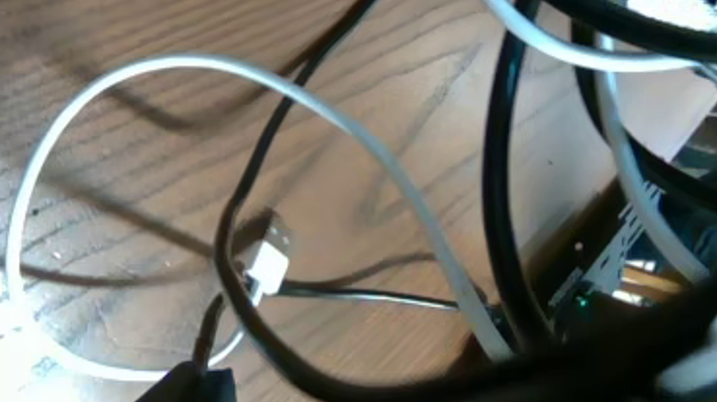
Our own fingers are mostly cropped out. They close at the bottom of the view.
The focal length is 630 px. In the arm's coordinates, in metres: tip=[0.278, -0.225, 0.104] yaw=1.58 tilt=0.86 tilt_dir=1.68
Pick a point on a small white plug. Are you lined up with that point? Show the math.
Small white plug: at (265, 270)
Spot straight below the gripper: (23, 197)
Error right in the image ≈ 0.077 m
Error up in the image ≈ -0.055 m
Image right, in the arm's axes = (cos(yaw), sin(yaw)) = (cos(1.58), sin(1.58)) = (-0.009, 1.000)
Image up, in the arm's axes = (-sin(yaw), cos(yaw)) = (-1.000, -0.009)
Move = error right × image right + error up × image up = 0.077 × (-0.009, 1.000) + (-0.055) × (-1.000, -0.009) = (0.054, 0.077) m
Target = tip + move = (0.278, -0.225) + (0.054, 0.077) = (0.332, -0.148) m
Distance to move = √(0.054² + 0.077²) = 0.094 m
Lined up (within 0.02 m)? 0.094 ≥ 0.02, so no
